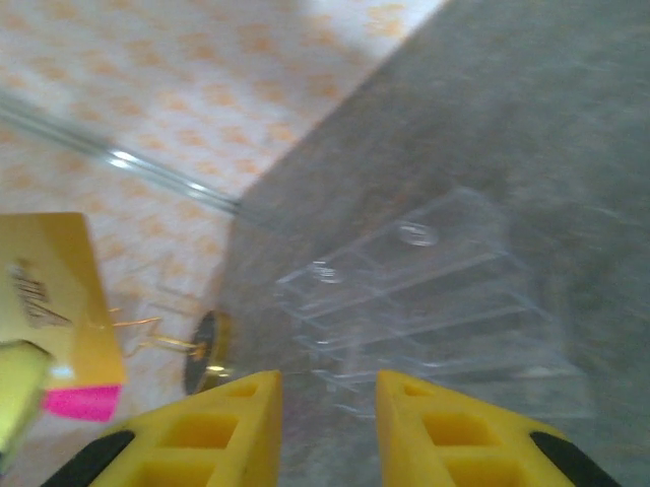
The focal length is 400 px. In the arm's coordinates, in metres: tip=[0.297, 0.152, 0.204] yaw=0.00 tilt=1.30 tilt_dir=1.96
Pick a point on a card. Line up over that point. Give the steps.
Card: at (56, 295)
Spot straight below the gripper: right of the picture
Gap right in the picture ≈ -0.102 m
Gap up in the picture ≈ 0.050 m
Picture right, in the arm's axes = (cos(yaw), sin(yaw)) = (cos(0.00), sin(0.00)) = (1.000, 0.000)
Picture up, in the arm's axes = (-sin(yaw), cos(yaw)) = (0.000, 1.000)
Move = gap right * picture right + gap up * picture up = -0.102 * (1.000, 0.000) + 0.050 * (0.000, 1.000) = (-0.102, 0.050) m
New position = tip + move = (0.297, 0.152) + (-0.102, 0.050) = (0.195, 0.202) m
Distance to move = sqrt((-0.102)^2 + 0.050^2) = 0.114 m
Already lined up (within 0.02 m)? 0.114 >= 0.02, so no
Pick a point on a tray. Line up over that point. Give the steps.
Tray: at (426, 295)
Spot straight below the gripper: right of the picture
Gap right in the picture ≈ -0.079 m
Gap up in the picture ≈ 0.105 m
Picture right, in the arm's axes = (cos(yaw), sin(yaw)) = (cos(0.00), sin(0.00)) = (1.000, 0.000)
Picture up, in the arm's axes = (-sin(yaw), cos(yaw)) = (0.000, 1.000)
Move = gap right * picture right + gap up * picture up = -0.079 * (1.000, 0.000) + 0.105 * (0.000, 1.000) = (-0.079, 0.105) m
New position = tip + move = (0.297, 0.152) + (-0.079, 0.105) = (0.218, 0.257) m
Distance to move = sqrt((-0.079)^2 + 0.105^2) = 0.131 m
Already lined up (within 0.02 m)? 0.131 >= 0.02, so no
